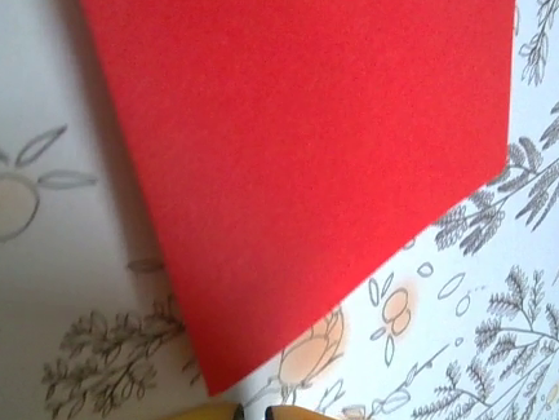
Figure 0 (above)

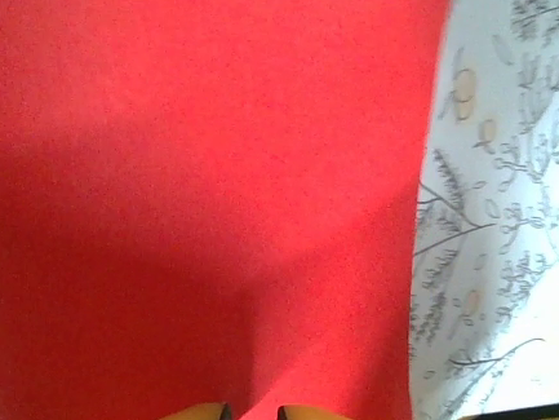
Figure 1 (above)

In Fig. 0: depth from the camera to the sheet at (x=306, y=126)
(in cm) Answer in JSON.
{"estimate_cm": 8.4}
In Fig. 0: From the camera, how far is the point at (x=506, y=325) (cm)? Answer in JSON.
{"estimate_cm": 16.2}
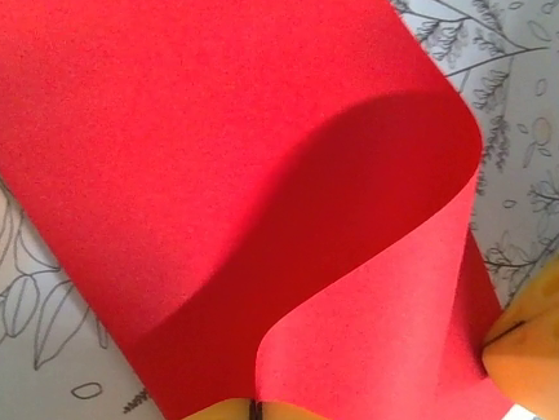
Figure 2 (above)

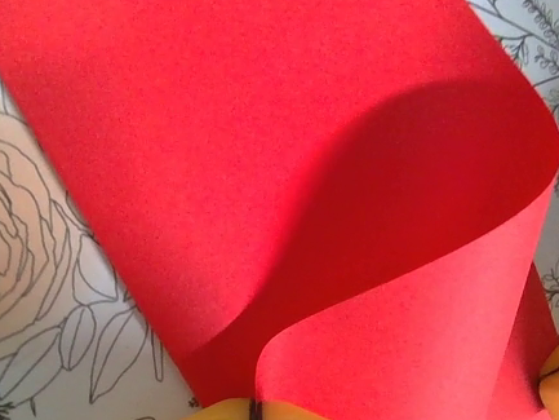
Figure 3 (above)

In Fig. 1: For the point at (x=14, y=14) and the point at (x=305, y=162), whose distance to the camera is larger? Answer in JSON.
{"estimate": "point at (x=305, y=162)"}
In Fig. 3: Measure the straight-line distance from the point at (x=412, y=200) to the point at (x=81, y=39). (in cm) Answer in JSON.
{"estimate_cm": 7.5}
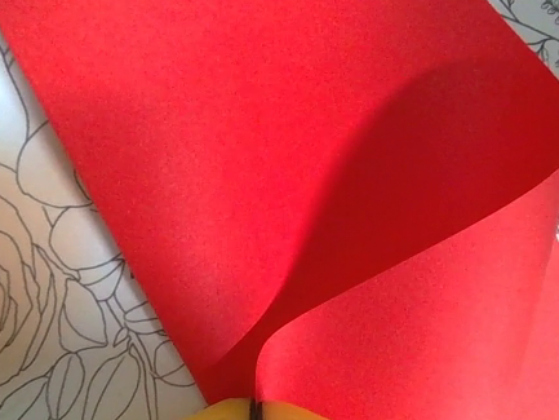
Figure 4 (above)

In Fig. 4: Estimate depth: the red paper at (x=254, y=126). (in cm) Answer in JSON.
{"estimate_cm": 9.5}
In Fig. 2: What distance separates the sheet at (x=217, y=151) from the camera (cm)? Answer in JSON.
{"estimate_cm": 10.6}
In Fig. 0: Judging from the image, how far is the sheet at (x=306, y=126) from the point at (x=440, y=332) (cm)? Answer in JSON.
{"estimate_cm": 7.9}
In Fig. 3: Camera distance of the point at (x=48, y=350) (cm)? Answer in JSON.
{"estimate_cm": 8.1}
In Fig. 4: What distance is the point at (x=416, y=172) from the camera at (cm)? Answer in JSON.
{"estimate_cm": 11.2}
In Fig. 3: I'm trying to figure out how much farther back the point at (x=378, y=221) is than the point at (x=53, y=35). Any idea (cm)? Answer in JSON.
{"estimate_cm": 3.1}
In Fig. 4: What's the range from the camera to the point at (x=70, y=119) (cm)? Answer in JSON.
{"estimate_cm": 8.0}
